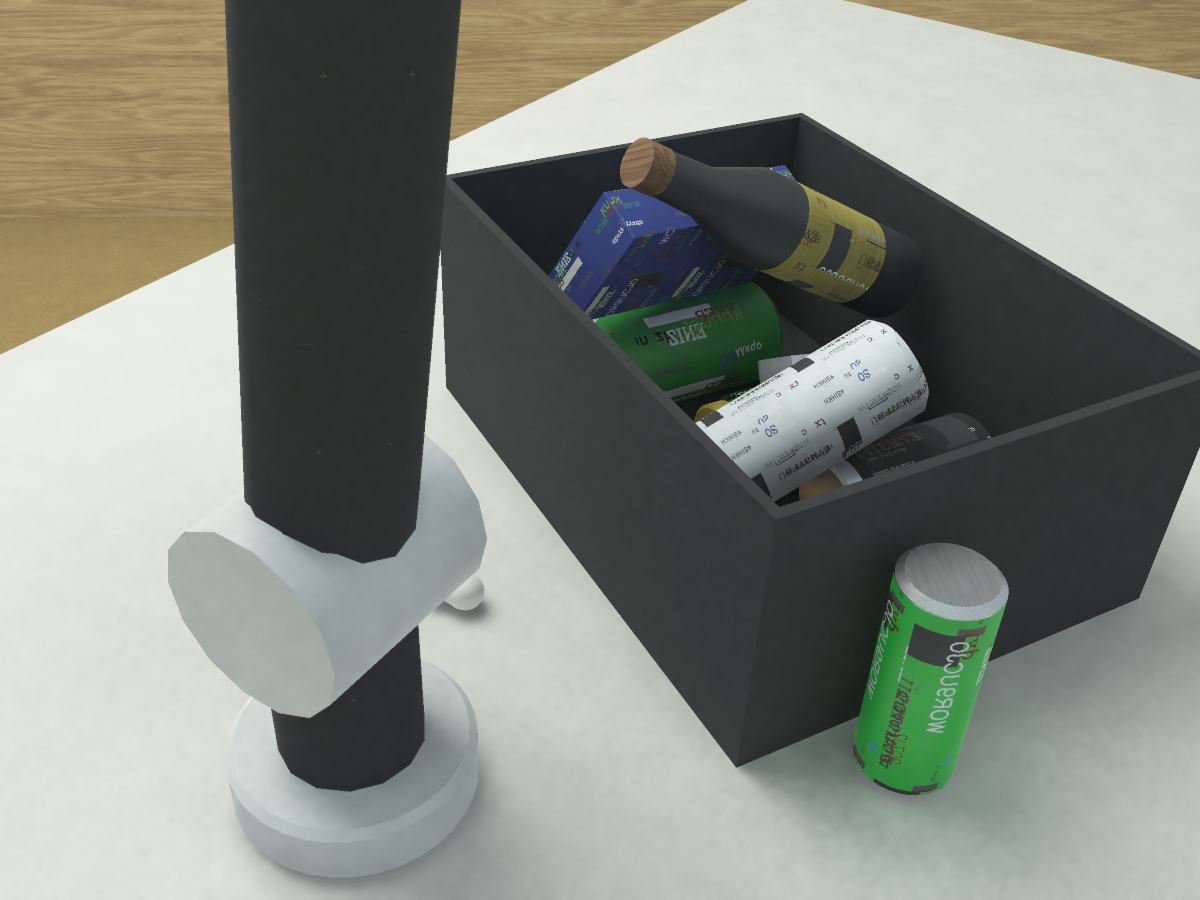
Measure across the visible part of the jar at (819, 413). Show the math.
Physical span ≈ 6.3 cm
Edge pixels: (791, 365), (846, 457)
Apparent span = sqrt((846 - 791)^2 + (457 - 365)^2) = 107 px
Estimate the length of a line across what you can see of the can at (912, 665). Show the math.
Physical span ≈ 5.1 cm
Edge pixels: (874, 656), (980, 682)
Apparent span = sqrt((980 - 874)^2 + (682 - 656)^2) = 109 px
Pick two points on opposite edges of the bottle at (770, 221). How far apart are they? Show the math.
Physical span ≈ 5.8 cm
Edge pixels: (749, 265), (791, 179)
Apparent span = sqrt((791 - 749)^2 + (265 - 179)^2) = 96 px
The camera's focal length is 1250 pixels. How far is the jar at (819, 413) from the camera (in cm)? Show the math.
Depth = focal length * physical span / apparent span = 1250 * 6.3 / 107 = 73.6 cm
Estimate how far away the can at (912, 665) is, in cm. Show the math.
Depth = focal length * physical span / apparent span = 1250 * 5.1 / 109 = 58.5 cm
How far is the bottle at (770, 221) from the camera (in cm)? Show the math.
Depth = focal length * physical span / apparent span = 1250 * 5.8 / 96 = 75.5 cm
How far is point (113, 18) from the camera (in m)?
2.88
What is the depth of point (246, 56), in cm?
37.7
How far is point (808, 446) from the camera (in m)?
0.72
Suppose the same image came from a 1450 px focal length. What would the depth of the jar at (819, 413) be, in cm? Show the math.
Depth = focal length * physical span / apparent span = 1450 * 6.3 / 107 = 85.4 cm
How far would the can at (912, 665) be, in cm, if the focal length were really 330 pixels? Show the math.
Depth = focal length * physical span / apparent span = 330 * 5.1 / 109 = 15.4 cm
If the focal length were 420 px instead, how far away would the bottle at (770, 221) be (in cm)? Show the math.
Depth = focal length * physical span / apparent span = 420 * 5.8 / 96 = 25.4 cm
